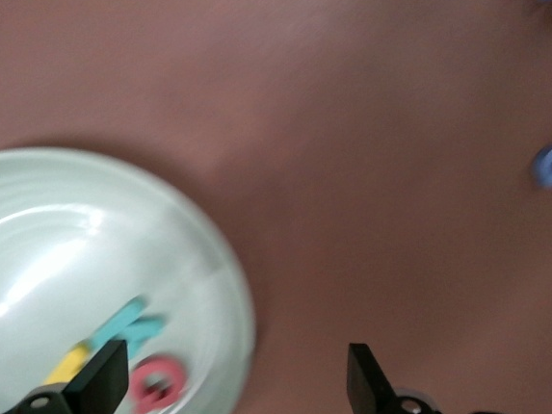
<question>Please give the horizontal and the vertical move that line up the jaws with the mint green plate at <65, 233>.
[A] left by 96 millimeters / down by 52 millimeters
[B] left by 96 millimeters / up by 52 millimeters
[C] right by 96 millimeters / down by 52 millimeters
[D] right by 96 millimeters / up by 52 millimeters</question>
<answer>B</answer>
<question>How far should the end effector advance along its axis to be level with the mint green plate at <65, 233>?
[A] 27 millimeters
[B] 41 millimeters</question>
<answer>B</answer>
